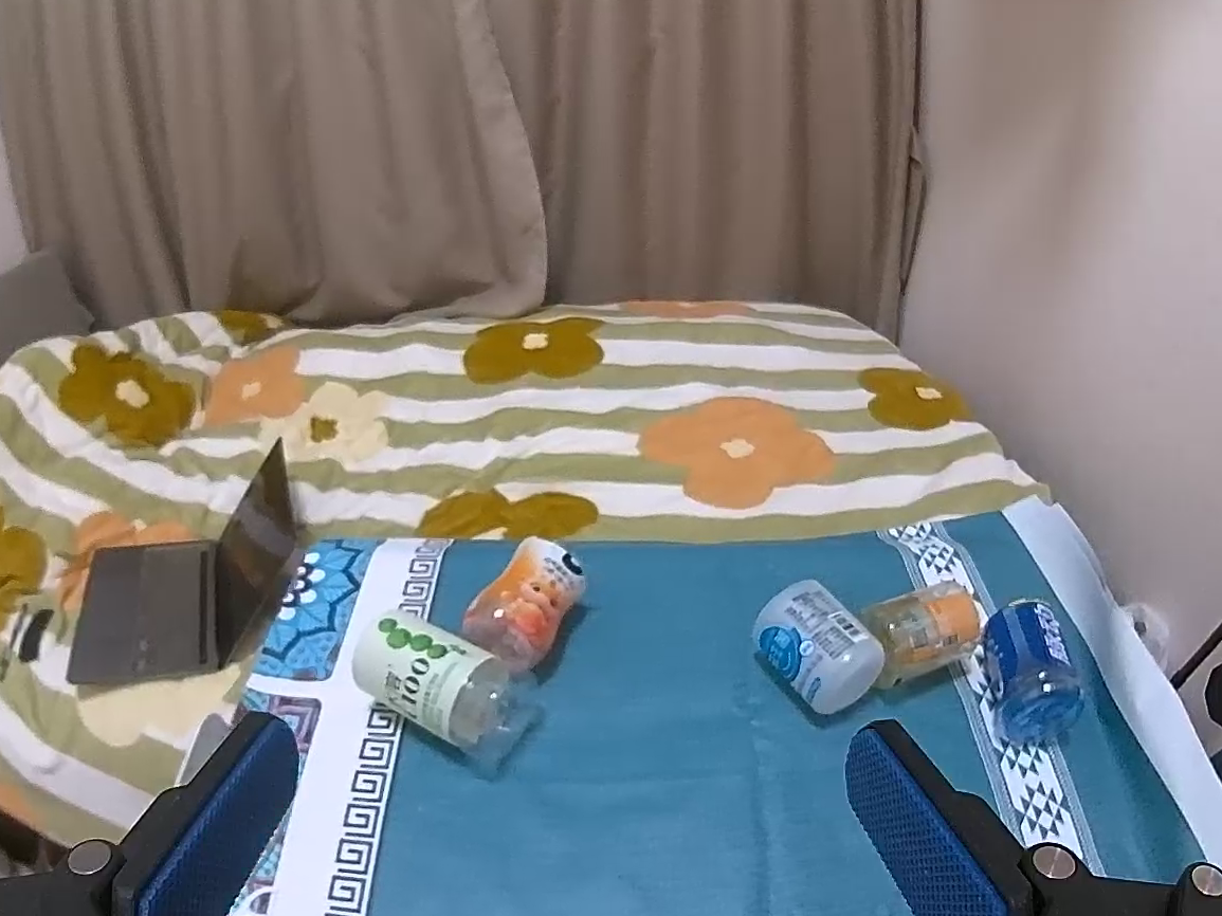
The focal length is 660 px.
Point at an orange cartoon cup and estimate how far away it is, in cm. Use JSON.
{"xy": [524, 604], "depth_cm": 41.8}
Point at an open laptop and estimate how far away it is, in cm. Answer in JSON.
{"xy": [199, 584], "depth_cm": 80.1}
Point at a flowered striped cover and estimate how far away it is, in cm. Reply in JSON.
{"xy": [580, 414], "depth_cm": 103.4}
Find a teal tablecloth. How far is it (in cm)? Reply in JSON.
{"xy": [642, 838], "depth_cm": 34.8}
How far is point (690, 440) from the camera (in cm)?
97.5
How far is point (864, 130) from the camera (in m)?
1.21
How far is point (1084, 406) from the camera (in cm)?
84.3
